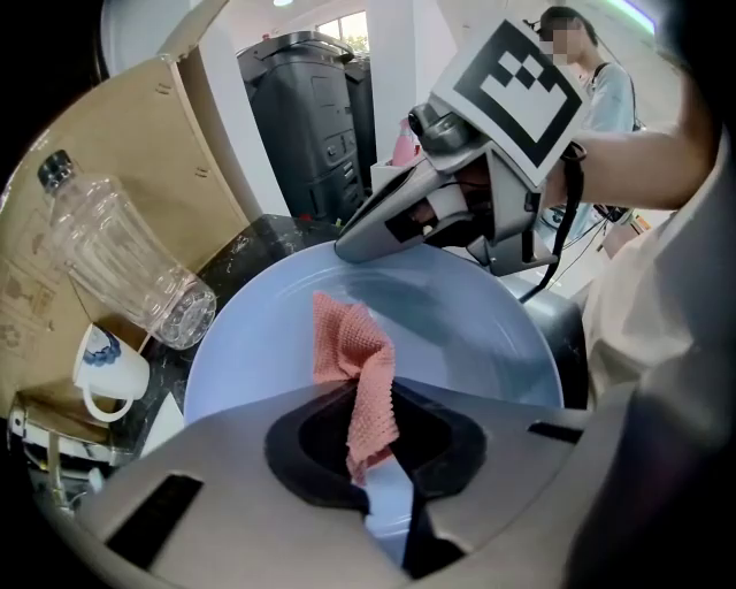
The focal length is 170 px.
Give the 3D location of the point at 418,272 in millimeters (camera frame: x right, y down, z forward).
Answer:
(44, -20, 152)

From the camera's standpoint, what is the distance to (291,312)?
0.152 metres

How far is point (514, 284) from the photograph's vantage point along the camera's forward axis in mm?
156

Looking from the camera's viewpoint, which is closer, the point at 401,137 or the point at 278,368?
the point at 278,368

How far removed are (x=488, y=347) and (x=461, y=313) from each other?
3.5cm

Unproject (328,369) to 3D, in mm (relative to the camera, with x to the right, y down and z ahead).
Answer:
(-27, 50, 106)

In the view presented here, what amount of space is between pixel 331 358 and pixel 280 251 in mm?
174

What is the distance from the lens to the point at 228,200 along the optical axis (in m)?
0.213

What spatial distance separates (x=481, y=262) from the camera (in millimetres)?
126

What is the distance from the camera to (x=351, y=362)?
4.22 inches

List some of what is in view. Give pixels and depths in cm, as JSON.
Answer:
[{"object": "pink cloth", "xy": [352, 344], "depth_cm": 10.9}, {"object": "blue plate", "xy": [472, 335], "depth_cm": 12.6}]

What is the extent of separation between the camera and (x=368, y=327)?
0.113 m

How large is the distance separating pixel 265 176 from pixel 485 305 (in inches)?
24.53

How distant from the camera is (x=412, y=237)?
0.363 ft

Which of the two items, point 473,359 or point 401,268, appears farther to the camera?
point 401,268

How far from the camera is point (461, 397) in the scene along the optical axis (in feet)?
0.222

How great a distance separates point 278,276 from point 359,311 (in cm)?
8.4

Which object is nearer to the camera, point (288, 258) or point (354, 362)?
point (354, 362)
